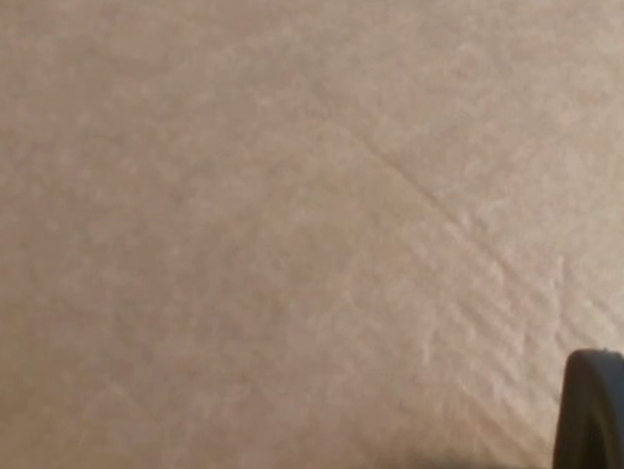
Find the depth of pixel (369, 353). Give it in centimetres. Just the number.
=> 11.7
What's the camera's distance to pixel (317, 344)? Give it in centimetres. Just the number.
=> 11.7
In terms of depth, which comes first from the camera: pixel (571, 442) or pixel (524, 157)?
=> pixel (571, 442)
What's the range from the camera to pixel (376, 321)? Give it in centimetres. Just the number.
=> 12.1
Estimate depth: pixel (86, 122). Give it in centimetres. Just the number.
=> 13.3
